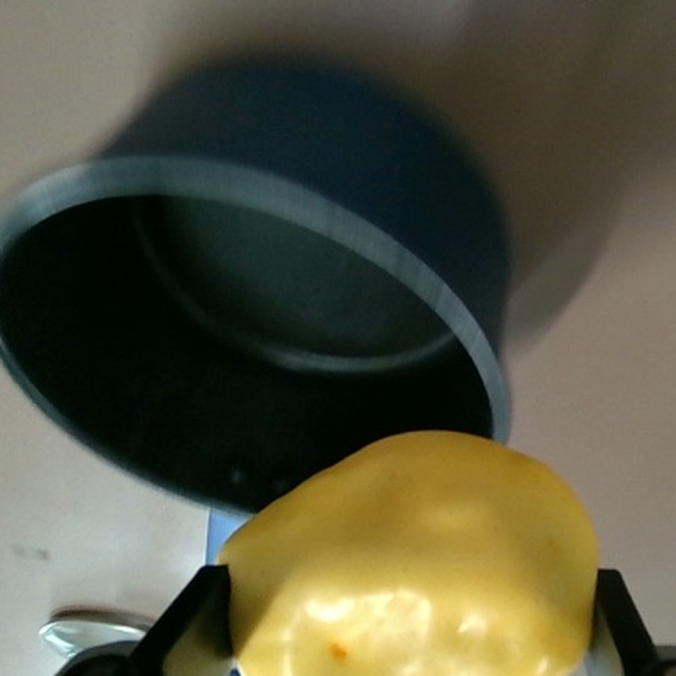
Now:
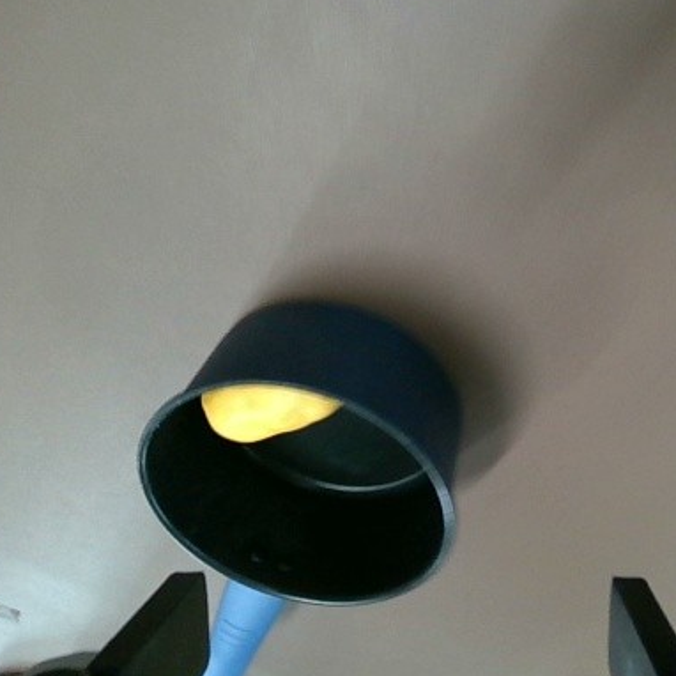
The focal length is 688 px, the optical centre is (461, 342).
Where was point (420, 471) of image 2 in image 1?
[455, 329]
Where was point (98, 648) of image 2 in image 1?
[142, 583]
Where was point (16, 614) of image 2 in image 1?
[45, 555]
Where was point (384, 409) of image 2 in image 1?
[339, 201]
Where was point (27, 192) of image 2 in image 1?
out of view
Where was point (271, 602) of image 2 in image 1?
hidden
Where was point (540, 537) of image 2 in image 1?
[645, 406]
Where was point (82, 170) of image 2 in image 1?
out of view
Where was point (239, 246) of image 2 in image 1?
out of view
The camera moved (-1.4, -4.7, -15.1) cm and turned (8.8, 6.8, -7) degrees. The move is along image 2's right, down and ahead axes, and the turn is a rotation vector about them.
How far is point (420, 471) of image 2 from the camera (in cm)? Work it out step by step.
Same point in image 1: (455, 329)
Lens distortion: small
With the camera's turn undone = (455, 329) rotated by (-8.8, -6.8, 7) degrees = (368, 430)
Parallax in x = 368 - 420 = -52 px
Pixels from centre = 368 - 461 = -93 px
Depth = (focal length × move right - pixels from centre × move ahead) / parallax = (688 × (-1.4) - (-93) × (-15.1)) / (-52) = (-963.2 - 1404.3) / (-52) = -2367.5 / (-52) = 45.5 cm
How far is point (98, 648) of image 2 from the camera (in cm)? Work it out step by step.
Same point in image 1: (142, 583)
Lens distortion: small
With the camera's turn undone = (142, 583) rotated by (-8.8, -6.8, 7) degrees = (-29, 679)
Parallax in x = -29 - 98 = -127 px
Pixels from centre = -29 - 461 = -490 px
Depth = (focal length × move right - pixels from centre × move ahead) / parallax = (688 × (-1.4) - (-490) × (-15.1)) / (-127) = (-963.2 - 7399) / (-127) = -8362.2 / (-127) = 65.8 cm
